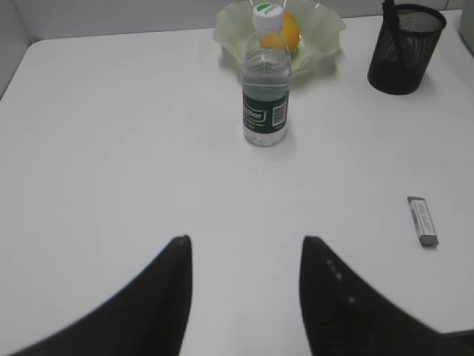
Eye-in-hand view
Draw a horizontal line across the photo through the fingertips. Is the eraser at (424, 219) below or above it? In the photo, the eraser at (424, 219) is above the fingertips.
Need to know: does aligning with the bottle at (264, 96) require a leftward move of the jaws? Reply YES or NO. NO.
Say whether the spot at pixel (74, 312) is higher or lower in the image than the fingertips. In the image, the spot at pixel (74, 312) appears lower than the fingertips.
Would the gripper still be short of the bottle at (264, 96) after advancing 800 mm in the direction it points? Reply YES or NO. NO.
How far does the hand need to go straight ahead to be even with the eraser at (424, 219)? That'd be 24.8 cm.
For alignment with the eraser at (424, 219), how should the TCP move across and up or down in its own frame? Shift 19.6 cm to the right and 12.0 cm down.
